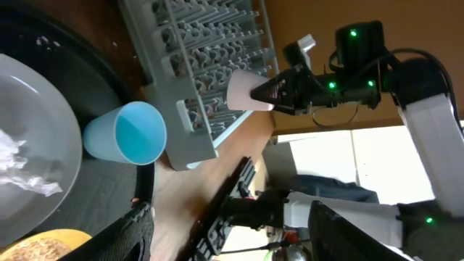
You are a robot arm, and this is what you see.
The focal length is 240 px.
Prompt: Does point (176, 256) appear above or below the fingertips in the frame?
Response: Below.

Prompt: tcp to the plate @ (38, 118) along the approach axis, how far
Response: Roughly 170 millimeters.

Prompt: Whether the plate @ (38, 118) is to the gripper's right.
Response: Nope.

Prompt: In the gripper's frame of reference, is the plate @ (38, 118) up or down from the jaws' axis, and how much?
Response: 30 millimeters down.

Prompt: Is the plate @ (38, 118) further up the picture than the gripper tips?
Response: Yep.

